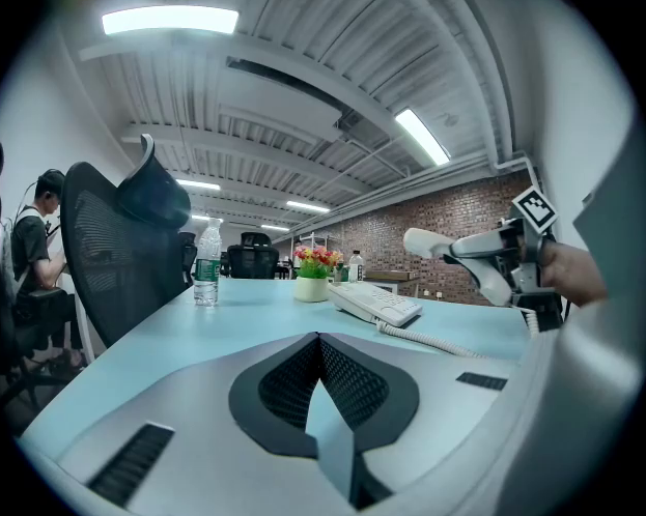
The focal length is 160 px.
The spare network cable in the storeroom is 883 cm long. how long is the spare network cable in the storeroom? The spare network cable is 883 cm long.
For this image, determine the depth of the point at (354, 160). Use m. 2.88
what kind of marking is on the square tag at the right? Black and white fiducial-style pattern
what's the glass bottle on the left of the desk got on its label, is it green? Green label, but the bottle's clear plastic
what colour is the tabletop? Light blue
